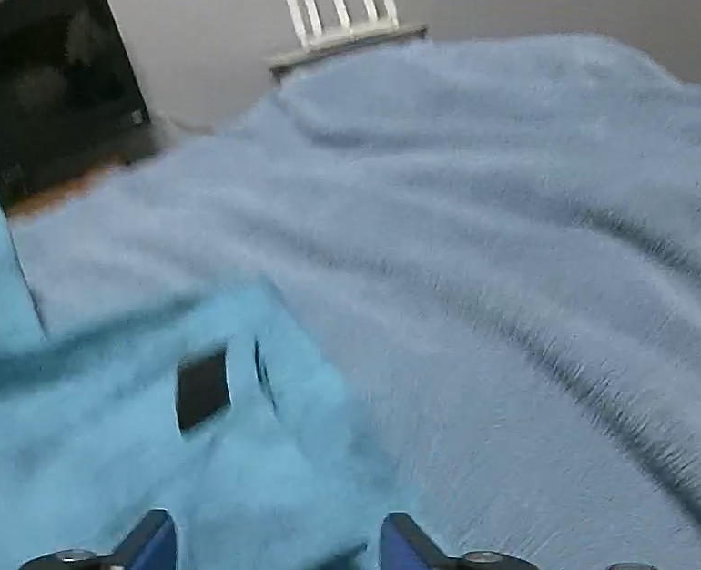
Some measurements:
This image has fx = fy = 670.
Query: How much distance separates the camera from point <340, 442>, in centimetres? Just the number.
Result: 26.7
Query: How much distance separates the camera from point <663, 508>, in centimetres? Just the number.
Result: 22.3
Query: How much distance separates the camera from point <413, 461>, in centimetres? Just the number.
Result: 27.0
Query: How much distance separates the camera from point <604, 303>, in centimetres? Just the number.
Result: 32.5
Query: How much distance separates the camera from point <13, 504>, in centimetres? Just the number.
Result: 29.7
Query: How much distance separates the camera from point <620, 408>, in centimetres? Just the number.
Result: 26.3
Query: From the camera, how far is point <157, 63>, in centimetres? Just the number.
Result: 192.9
